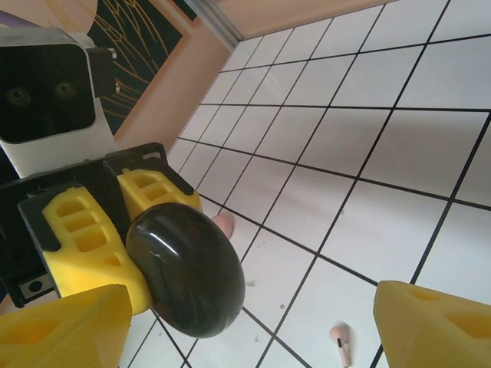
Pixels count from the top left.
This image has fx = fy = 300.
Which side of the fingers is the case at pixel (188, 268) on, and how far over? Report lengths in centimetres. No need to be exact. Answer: 2 centimetres to the left
